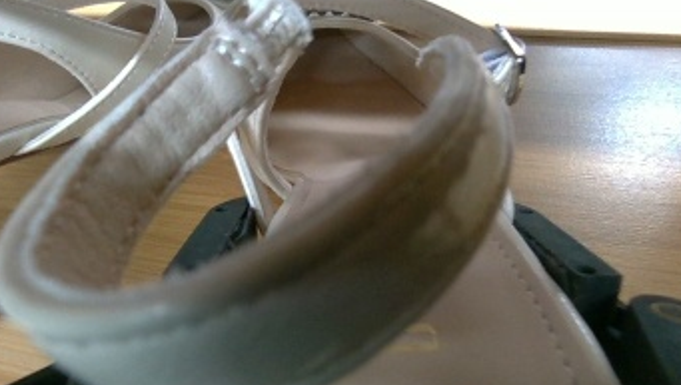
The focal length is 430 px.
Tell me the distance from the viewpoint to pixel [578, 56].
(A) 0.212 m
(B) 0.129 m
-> (A) 0.212 m
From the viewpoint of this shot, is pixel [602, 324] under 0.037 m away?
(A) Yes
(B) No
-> (B) No
